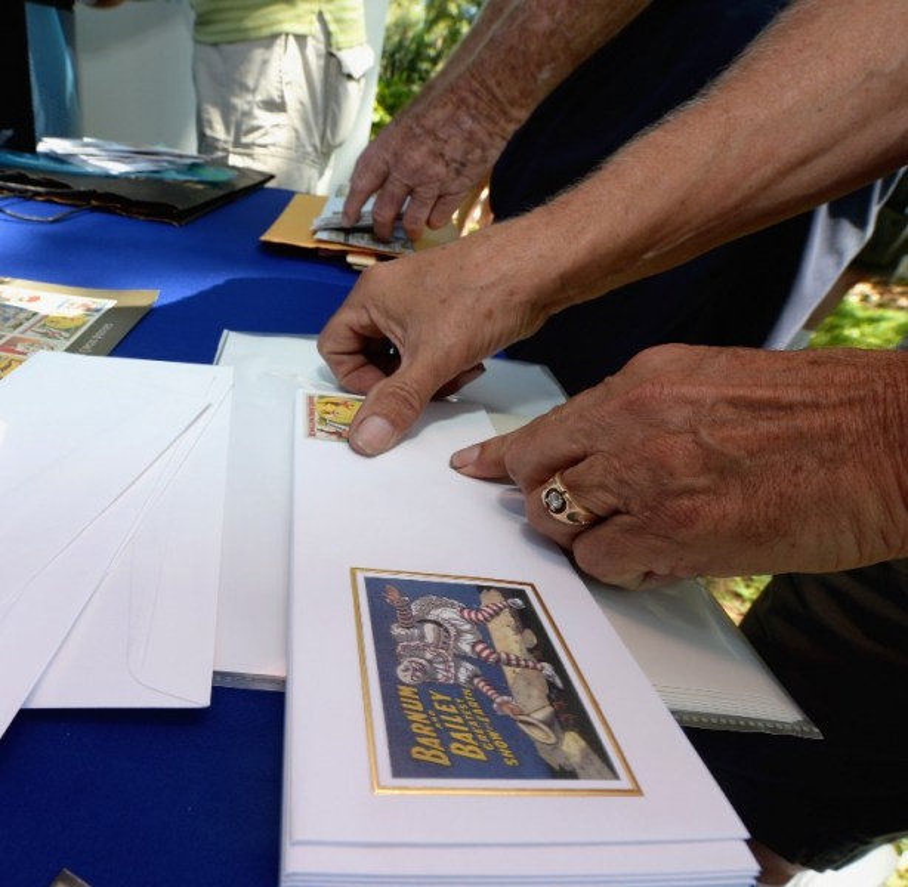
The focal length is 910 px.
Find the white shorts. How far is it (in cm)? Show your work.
Pixel: (278, 104)
Opposite edges: (197, 110), (361, 98)
Apparent size = sqrt((361 - 197)^2 + (110 - 98)^2) = 164 px
Actual size: about 38.0 cm
Depth = focal length * actual size / apparent size = 910 * 38.0 / 164 = 210.9 cm
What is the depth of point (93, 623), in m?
0.535
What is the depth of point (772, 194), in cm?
79.5
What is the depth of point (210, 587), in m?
0.568
